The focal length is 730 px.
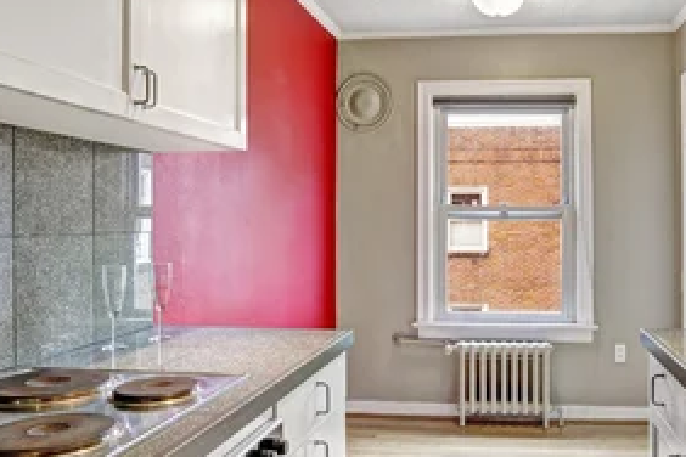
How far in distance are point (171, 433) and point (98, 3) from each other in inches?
33.0

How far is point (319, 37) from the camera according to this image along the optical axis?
4.24 metres

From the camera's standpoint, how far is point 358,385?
4582 millimetres

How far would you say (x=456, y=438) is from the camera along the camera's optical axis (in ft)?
13.1

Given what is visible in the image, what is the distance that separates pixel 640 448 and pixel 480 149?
1983mm

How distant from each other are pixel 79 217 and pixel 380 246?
2.73 m

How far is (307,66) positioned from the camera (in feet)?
13.2

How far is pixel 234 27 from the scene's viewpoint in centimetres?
215

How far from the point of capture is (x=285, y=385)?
5.37 ft

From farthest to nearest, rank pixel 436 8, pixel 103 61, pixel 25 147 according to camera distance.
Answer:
pixel 436 8
pixel 25 147
pixel 103 61

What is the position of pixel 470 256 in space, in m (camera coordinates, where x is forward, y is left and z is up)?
(4.49, -0.81, -0.18)

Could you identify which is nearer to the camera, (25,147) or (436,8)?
(25,147)

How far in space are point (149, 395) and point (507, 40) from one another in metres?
3.55

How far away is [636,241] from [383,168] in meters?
1.61

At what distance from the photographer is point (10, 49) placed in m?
1.26

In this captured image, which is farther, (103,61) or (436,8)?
(436,8)

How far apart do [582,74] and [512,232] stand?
105cm

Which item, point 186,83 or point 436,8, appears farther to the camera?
point 436,8

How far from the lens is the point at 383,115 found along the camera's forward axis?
4521 mm

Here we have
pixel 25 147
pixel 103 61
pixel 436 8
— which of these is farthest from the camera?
pixel 436 8

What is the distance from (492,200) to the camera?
14.6 ft

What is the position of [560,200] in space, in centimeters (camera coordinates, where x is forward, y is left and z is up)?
(434, -135, 17)

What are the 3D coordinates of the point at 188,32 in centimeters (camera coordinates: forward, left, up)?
(187, 37, 48)
